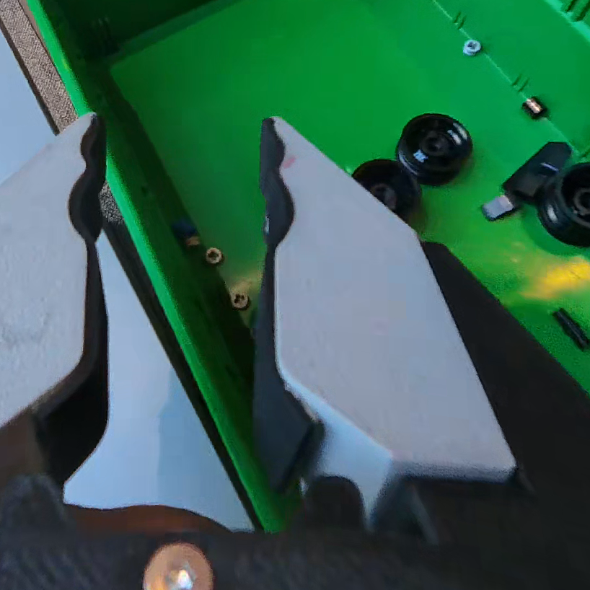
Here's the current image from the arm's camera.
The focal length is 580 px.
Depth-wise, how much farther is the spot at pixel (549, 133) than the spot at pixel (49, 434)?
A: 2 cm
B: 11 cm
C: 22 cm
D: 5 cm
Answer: C
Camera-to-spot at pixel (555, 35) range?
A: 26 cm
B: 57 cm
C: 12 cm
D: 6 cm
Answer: A
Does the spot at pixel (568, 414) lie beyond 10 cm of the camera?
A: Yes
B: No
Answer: B
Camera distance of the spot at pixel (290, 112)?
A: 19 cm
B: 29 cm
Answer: B
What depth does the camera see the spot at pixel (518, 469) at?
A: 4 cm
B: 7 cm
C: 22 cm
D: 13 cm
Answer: B
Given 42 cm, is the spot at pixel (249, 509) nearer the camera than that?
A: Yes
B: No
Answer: A
